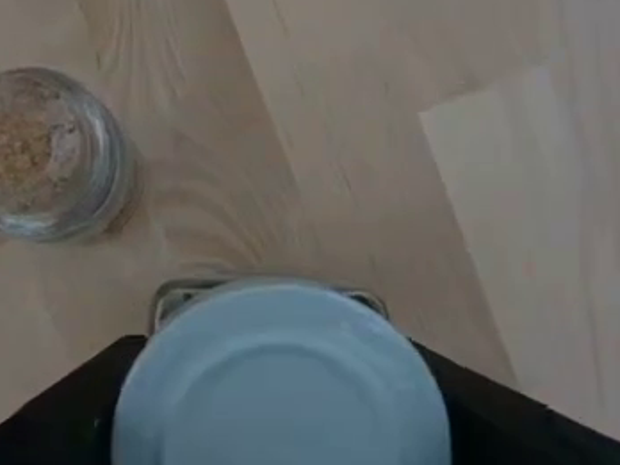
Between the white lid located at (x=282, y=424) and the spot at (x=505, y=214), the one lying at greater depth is the spot at (x=505, y=214).
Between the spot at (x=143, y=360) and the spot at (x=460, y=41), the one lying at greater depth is the spot at (x=460, y=41).
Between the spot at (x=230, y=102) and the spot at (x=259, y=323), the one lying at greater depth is the spot at (x=230, y=102).
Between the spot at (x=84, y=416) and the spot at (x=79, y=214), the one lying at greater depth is the spot at (x=79, y=214).
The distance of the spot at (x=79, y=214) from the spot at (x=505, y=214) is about 0.129 m.
